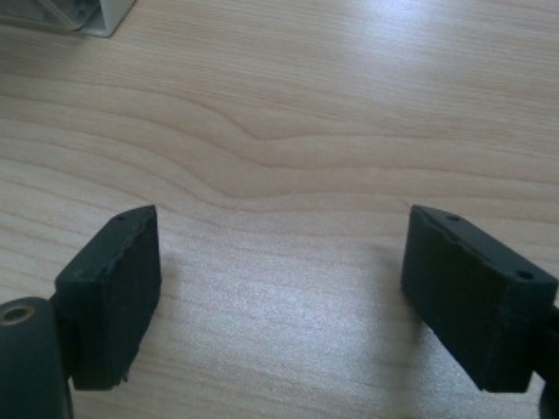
Work out how far the surface at [250, 121] is from the camera's viewpoint. Tell me briefly.
Roughly 137 mm.
Can you measure the surface at [264, 257] to the surface at [14, 147]? Tell me briefly.
Roughly 96 mm in a straight line.
I want to know how far the surface at [290, 61] is from the surface at [308, 137]. Tell me briefly.
Straight line: 38 mm.
